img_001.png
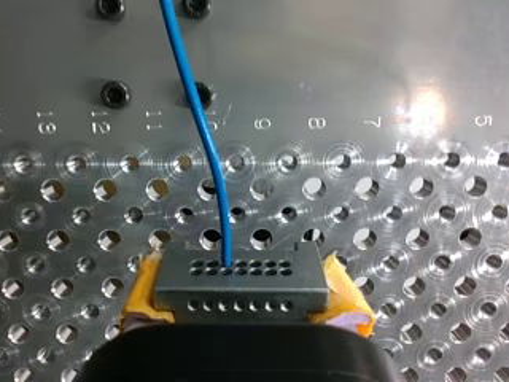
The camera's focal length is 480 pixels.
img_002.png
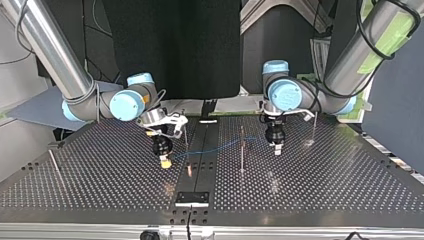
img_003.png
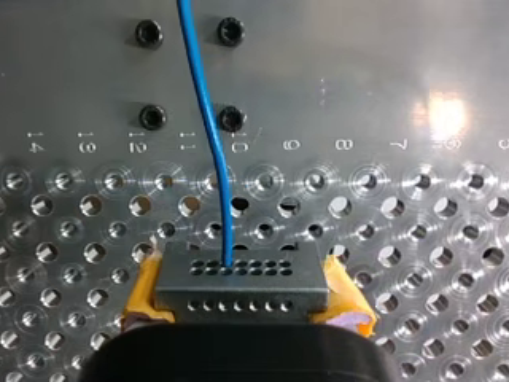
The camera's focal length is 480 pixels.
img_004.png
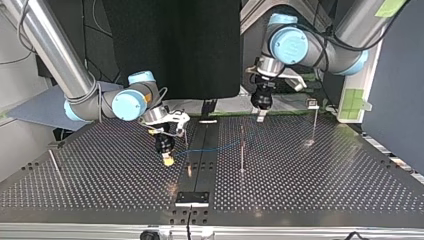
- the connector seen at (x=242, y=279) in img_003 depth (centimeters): 11.3
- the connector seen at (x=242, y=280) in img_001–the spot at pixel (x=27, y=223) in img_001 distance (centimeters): 11.2
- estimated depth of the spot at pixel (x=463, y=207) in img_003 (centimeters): 19.1
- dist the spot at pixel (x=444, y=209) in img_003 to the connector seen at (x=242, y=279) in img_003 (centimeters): 11.0
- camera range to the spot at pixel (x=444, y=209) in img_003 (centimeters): 19.1
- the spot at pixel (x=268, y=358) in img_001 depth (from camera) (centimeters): 7.6
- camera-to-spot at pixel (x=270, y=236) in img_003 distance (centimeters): 19.4
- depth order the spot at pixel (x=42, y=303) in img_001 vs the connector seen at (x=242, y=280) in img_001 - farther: spot at pixel (x=42, y=303) in img_001
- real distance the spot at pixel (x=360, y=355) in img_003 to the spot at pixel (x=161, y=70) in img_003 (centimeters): 13.6
